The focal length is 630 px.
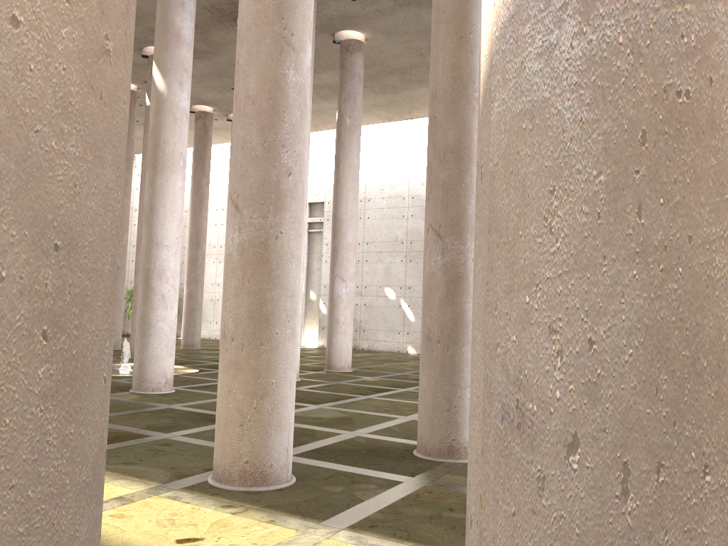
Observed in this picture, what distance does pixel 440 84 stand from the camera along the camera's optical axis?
26.4 feet

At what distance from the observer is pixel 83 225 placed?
1935mm

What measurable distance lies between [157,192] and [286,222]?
290 inches

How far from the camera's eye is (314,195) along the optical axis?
32251 mm

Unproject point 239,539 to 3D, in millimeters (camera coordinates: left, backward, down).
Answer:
(941, -4756, 2014)

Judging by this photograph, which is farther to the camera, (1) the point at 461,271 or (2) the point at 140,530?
(1) the point at 461,271

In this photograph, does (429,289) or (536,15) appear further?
(429,289)

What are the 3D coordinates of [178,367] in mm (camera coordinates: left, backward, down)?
(5332, -18082, 2722)

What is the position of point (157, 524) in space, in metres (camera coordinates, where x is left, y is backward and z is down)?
(1.65, -5.02, 2.00)

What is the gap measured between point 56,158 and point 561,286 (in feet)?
4.84

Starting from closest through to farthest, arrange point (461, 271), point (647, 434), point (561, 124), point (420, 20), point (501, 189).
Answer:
point (647, 434)
point (561, 124)
point (501, 189)
point (461, 271)
point (420, 20)

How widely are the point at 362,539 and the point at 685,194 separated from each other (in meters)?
4.11

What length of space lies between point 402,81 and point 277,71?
18120 millimetres

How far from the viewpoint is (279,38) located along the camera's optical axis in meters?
6.39

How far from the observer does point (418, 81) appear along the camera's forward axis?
77.2 feet

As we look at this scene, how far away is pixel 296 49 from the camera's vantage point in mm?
6479

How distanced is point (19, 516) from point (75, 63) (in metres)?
1.33

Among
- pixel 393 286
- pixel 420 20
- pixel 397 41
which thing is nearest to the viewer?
pixel 420 20

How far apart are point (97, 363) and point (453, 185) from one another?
20.7 ft

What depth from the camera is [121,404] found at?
1104cm

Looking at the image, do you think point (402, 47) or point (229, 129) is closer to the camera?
point (402, 47)

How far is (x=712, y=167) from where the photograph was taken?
1.54m

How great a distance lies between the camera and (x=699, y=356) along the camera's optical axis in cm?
150
